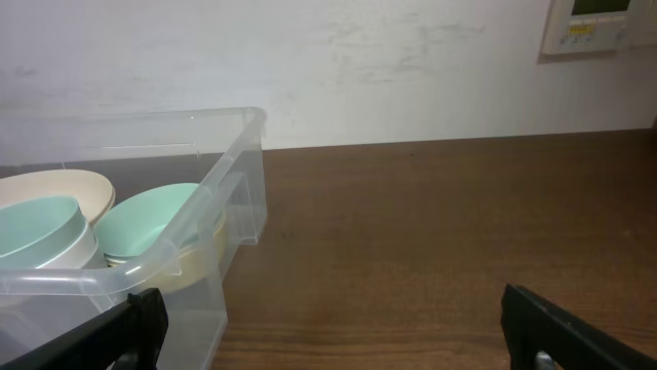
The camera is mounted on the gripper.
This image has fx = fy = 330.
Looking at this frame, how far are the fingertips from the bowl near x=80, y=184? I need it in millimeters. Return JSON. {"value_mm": 432}
